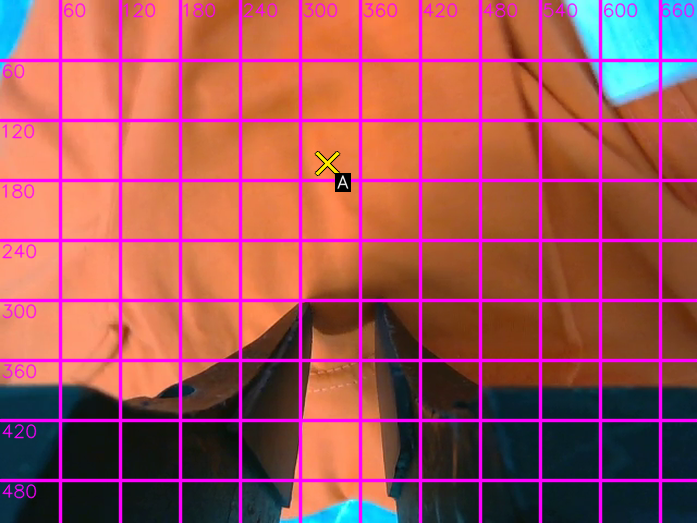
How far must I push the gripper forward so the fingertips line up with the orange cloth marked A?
~0.021 meters
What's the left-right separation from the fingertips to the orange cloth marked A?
0.004 meters left
